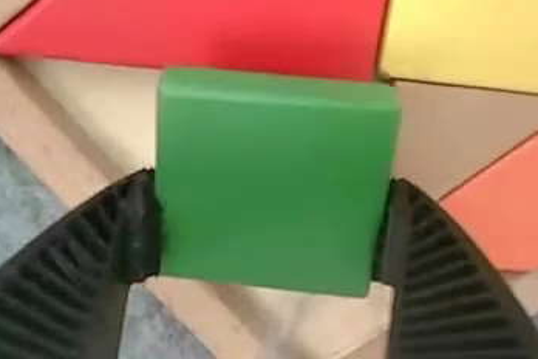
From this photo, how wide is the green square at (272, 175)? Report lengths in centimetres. 3.7
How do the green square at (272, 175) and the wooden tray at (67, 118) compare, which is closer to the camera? green square
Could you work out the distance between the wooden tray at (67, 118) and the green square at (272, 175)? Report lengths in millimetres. 44
